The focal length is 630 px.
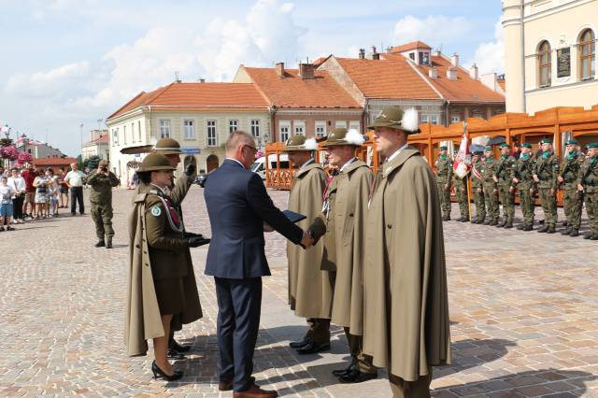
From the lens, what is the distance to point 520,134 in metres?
19.7

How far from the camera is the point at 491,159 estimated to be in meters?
15.9

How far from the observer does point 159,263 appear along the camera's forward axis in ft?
16.5

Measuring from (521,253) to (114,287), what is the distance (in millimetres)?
6811

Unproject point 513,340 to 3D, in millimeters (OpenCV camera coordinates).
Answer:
(1987, 1311, 5824)

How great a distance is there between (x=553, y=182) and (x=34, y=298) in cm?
1061

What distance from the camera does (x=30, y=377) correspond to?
208 inches

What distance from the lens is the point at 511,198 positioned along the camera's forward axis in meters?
15.2

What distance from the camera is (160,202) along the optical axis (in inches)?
195

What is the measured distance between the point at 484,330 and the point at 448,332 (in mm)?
2577

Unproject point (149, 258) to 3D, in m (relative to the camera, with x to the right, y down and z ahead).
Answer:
(-1.18, 0.47, 4.97)

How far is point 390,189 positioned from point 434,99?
183ft

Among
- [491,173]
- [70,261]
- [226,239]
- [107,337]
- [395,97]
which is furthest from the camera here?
[395,97]

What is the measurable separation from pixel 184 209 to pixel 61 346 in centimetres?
1841

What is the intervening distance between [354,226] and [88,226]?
1581 centimetres

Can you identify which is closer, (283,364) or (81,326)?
(283,364)

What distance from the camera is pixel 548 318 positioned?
259 inches

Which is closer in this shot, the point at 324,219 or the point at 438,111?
the point at 324,219

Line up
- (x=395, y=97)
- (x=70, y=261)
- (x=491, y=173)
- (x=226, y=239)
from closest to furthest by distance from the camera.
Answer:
(x=226, y=239) < (x=70, y=261) < (x=491, y=173) < (x=395, y=97)

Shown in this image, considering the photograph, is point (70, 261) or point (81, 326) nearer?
point (81, 326)

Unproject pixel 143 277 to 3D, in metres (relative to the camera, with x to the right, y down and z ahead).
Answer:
(-1.22, 0.62, 4.95)

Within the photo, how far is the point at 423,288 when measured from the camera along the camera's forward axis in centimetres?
373

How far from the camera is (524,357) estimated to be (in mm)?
5336
